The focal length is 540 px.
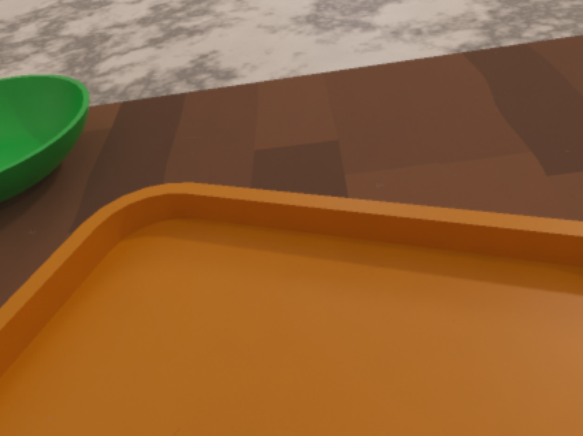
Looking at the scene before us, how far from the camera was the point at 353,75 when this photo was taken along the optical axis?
1.037ft

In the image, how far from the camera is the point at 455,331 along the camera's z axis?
16.0 centimetres

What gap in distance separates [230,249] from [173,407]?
0.068 metres

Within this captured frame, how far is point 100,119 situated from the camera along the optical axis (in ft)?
1.047

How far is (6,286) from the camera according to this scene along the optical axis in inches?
8.40

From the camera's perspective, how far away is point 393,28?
0.368 meters

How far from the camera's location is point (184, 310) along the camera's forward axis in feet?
0.604

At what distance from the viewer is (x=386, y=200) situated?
0.220 m

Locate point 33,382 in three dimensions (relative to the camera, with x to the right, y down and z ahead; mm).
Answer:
(-81, 52, 170)

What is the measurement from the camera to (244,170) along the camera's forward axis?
0.254m

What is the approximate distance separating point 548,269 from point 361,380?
0.074 meters

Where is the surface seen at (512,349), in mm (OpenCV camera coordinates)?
(64, 38, 152)
